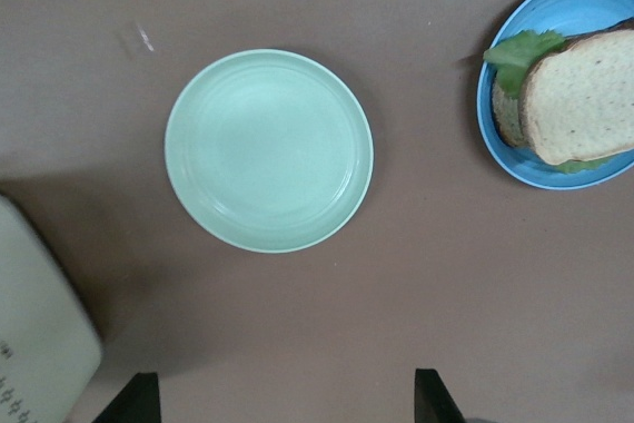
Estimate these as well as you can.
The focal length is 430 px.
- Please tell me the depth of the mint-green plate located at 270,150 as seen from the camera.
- About 0.426 metres.
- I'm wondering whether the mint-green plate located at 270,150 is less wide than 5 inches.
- Nope.
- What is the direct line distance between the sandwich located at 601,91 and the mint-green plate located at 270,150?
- About 0.296 metres.
